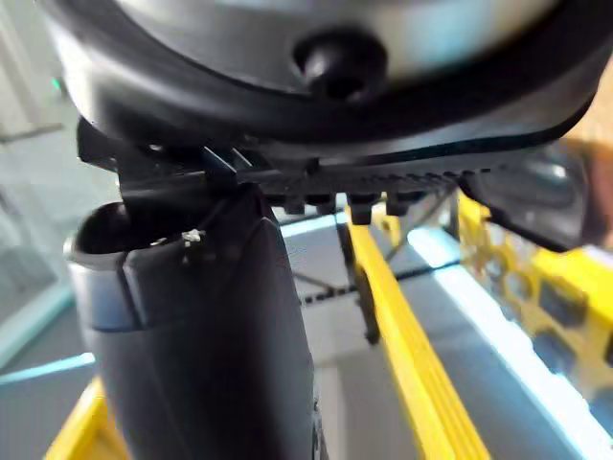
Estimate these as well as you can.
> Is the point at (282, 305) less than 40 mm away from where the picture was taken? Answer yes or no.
no
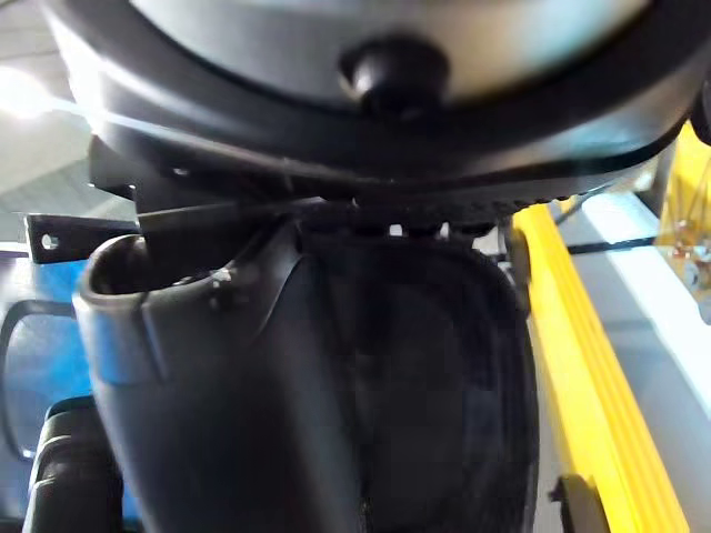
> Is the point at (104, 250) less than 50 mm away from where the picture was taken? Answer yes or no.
no
